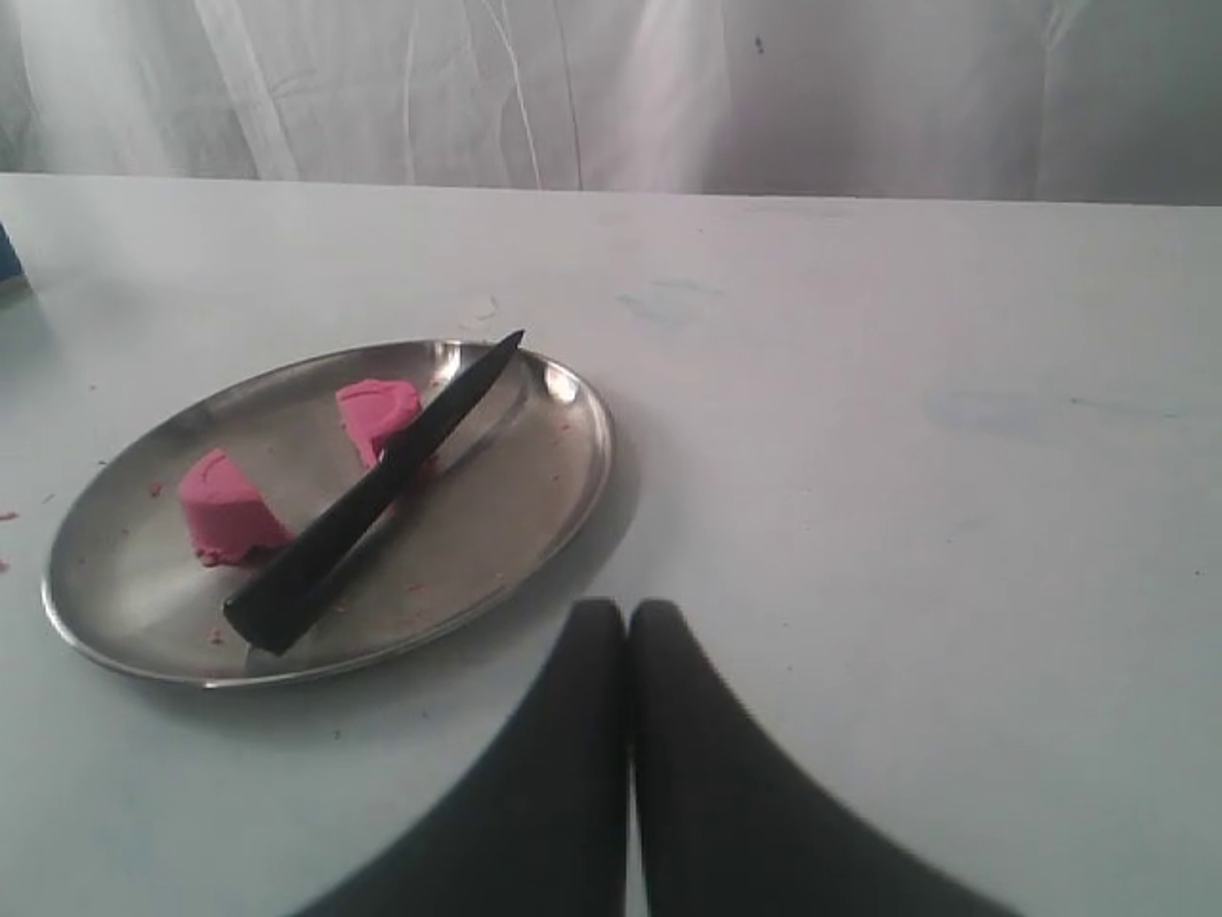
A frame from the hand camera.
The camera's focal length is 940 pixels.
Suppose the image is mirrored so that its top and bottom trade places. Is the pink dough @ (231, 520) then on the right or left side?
left
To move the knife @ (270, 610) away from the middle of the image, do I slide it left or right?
left
